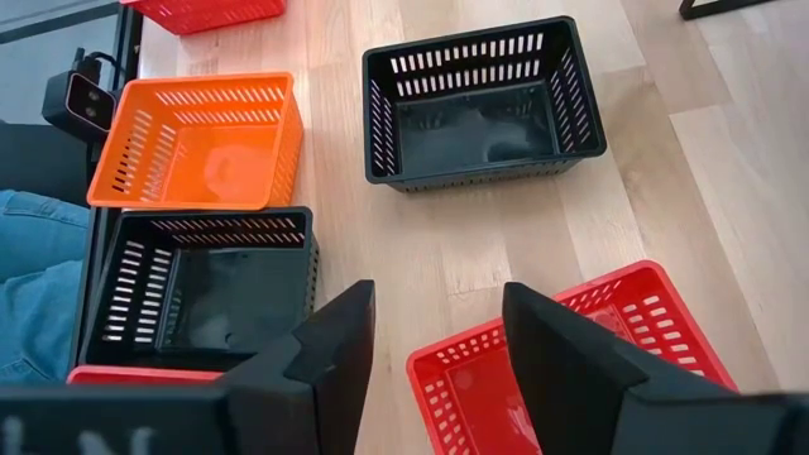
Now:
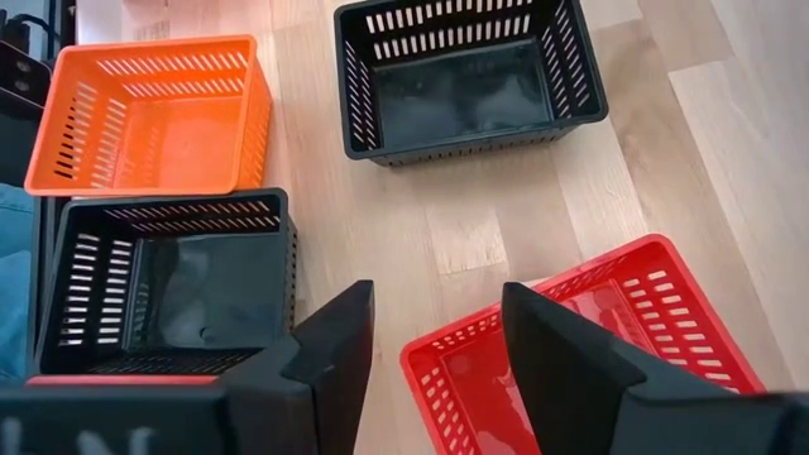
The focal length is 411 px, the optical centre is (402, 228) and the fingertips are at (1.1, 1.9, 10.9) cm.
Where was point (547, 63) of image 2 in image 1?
[555, 103]
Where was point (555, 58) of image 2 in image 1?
[562, 99]
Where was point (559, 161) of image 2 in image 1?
[564, 192]
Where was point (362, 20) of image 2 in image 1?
[387, 62]
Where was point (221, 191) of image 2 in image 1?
[254, 207]
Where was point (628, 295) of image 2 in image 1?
[627, 320]
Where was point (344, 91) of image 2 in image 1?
[368, 123]
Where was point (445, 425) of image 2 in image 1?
[446, 432]
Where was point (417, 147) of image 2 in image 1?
[432, 174]
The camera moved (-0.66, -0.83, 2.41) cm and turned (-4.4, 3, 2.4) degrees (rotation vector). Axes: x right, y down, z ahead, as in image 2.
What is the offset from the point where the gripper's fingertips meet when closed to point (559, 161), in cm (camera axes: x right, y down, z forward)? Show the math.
Match in image 1: (564, 192)
Lens distortion: small
With the camera's turn undone = (564, 192) rotated by (4.4, -3, -2.4) degrees = (539, 155)
Shift in x = 539 − 559 = -20 px
Pixels from centre = 539 − 402 = 137 px
Depth = (focal length × move right − pixels from centre × move ahead) / shift = (411 × (-0.66) − 137 × 2.41) / (-20) = (-271.26 − 330.17) / (-20) = -601.43 / (-20) = 30.1 cm
Right of the camera = (x − centre x) × depth / focal length = (559 − 402) × 30.1 / 411 = 11.5 cm
Down from the camera = (y − centre y) × depth / focal length = (161 − 228) × 30.1 / 411 = -4.9 cm
Offset = (right, down, depth) − fingertips = (11.5, -4.9, 30.1) − (1.1, 1.9, 10.9) = (10.4, -6.8, 19.2) cm
Between the fingers? no
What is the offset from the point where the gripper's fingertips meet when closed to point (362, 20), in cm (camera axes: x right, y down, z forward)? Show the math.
Match in image 1: (387, 62)
Lens distortion: small
With the camera's turn undone = (387, 62) rotated by (4.4, -3, -2.4) degrees = (357, 25)
Shift in x = 357 − 362 = -5 px, too small to triangulate
Depth by eye ≈ 28.6 cm
Right of the camera = (x − centre x) × depth / focal length = (362 − 402) × 28.6 / 411 = -2.8 cm
Down from the camera = (y − centre y) × depth / focal length = (20 − 228) × 28.6 / 411 = -14.5 cm
Offset = (right, down, depth) − fingertips = (-2.8, -14.5, 28.6) − (1.1, 1.9, 10.9) = (-3.9, -16.4, 17.7) cm
Between the fingers? no
